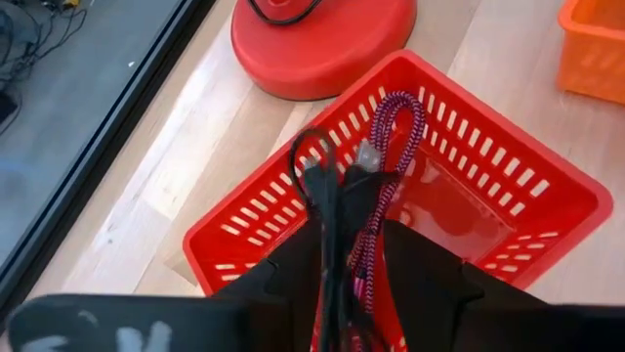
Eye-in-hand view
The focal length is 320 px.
Seen from the camera, of point (29, 93) and point (604, 172) the further one is point (29, 93).
Seen from the camera, of point (561, 94) and point (79, 18) the further one is point (79, 18).
Seen from the camera, of point (320, 226) and point (440, 83) the further one is point (440, 83).
From the viewpoint of this photo, point (522, 244) is 14.3 centimetres away.
The 3D distance between point (79, 18) and point (440, 83) comes to 209.6 centimetres.
The distance separating point (604, 172) and point (320, 226) is roughly 16.0 centimetres.
The direct distance between point (522, 244) and point (561, 94) works out to 10.2 centimetres.
